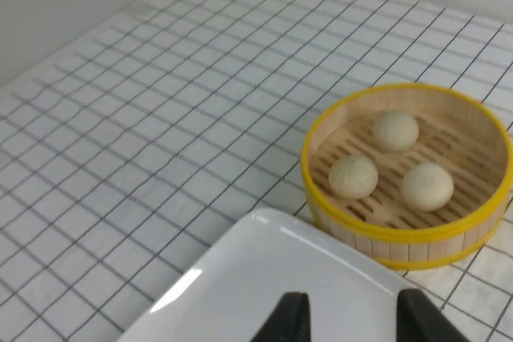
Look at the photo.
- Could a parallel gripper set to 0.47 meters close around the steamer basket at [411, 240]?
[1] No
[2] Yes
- [2]
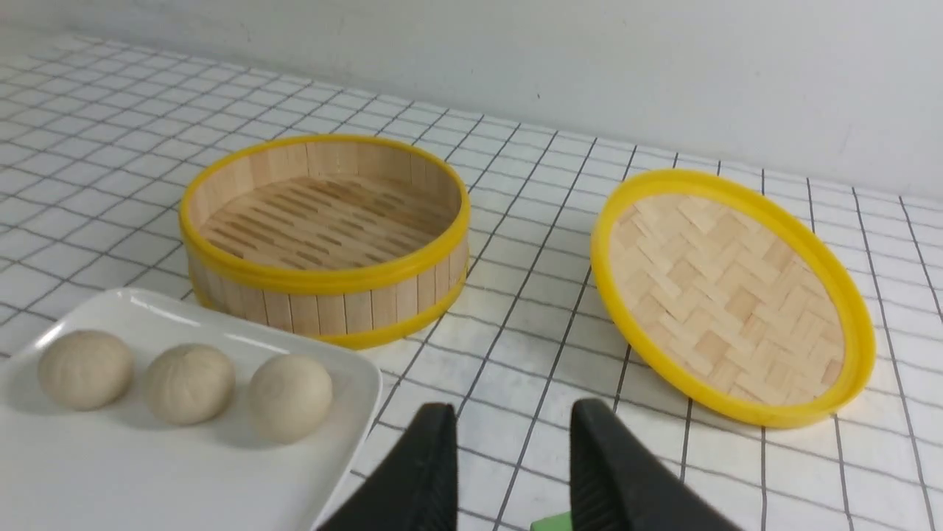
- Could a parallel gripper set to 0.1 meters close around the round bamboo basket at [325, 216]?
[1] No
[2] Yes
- [1]
